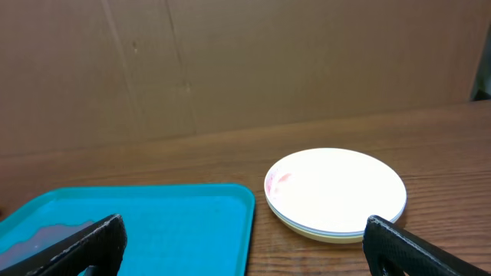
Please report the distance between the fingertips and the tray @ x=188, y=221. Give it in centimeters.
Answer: 29.1cm, roughly.
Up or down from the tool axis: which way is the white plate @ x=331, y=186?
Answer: Shift down.
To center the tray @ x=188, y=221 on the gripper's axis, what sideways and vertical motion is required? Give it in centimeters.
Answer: Move 8.1cm left and 19.0cm down.
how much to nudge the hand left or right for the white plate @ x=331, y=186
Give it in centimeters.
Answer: 13.3cm right.
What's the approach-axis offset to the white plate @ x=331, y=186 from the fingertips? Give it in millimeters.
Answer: The white plate @ x=331, y=186: 242mm.
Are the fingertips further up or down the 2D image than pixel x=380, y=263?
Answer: In the 2D image, the fingertips appear further up.
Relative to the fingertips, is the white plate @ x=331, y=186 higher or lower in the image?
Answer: The white plate @ x=331, y=186 is higher in the image.
